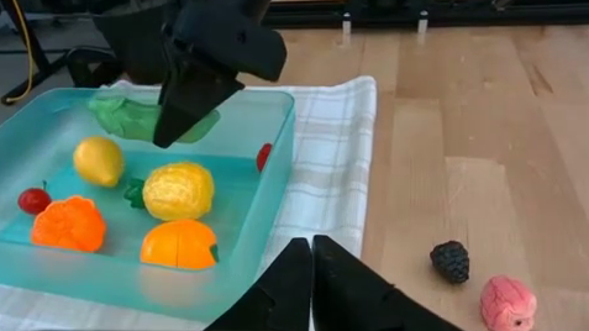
Prompt: With the cherry at (36, 198) held still, would the gripper need to move right to line up with it?
Response: nope

Prompt: Assuming the fingertips can cover 20 centimeters in a straight line, is the lemon at (99, 161) close enough for them to reach?
Response: nope

Prompt: Moving the gripper 50 centimeters ahead, are its fingertips left short of the cherry at (36, 198)?
Response: nope

